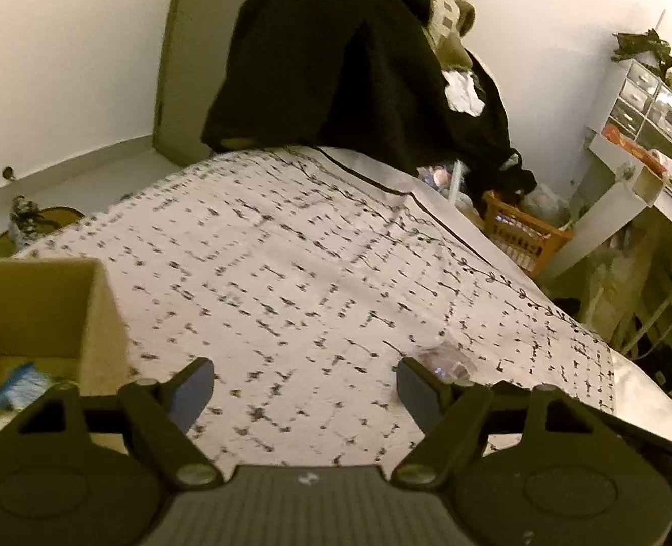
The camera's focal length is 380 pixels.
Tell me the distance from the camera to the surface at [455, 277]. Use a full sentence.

The estimated depth of the surface at [455, 277] from the camera is 41.8 centimetres.

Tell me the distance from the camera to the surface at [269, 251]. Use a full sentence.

The estimated depth of the surface at [269, 251] from the camera is 36.3 centimetres.

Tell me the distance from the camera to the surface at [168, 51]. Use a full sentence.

The estimated depth of the surface at [168, 51] from the camera is 115.8 centimetres.

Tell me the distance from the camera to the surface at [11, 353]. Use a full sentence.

The estimated depth of the surface at [11, 353] from the camera is 19.2 centimetres.

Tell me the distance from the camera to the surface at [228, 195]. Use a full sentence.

The estimated depth of the surface at [228, 195] from the camera is 41.4 centimetres.

